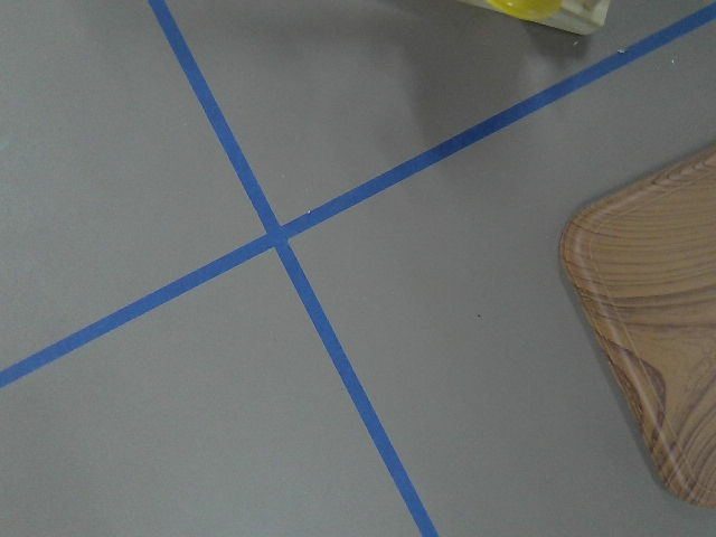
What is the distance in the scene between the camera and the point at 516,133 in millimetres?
350

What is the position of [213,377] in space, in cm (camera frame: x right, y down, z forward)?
(-9.8, 7.2, 35.0)

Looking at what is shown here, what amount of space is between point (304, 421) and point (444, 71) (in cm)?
25.4

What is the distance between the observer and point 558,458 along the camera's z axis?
349mm

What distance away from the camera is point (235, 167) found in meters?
0.351

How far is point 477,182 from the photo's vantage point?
35.0 cm

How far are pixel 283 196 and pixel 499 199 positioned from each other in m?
0.146

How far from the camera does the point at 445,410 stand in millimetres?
349

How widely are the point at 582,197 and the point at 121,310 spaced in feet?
1.050

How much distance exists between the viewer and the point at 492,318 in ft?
1.146

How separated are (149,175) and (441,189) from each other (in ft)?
0.648

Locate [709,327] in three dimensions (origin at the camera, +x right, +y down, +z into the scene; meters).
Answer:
(0.228, 0.037, 0.335)

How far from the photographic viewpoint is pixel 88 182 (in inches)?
13.82

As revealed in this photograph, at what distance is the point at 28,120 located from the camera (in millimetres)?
352

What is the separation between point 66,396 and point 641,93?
1.442 ft

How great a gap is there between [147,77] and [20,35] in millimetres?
92

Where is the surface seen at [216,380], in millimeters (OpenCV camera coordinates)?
(-95, 74, 350)

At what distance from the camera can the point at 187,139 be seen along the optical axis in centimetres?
35.1
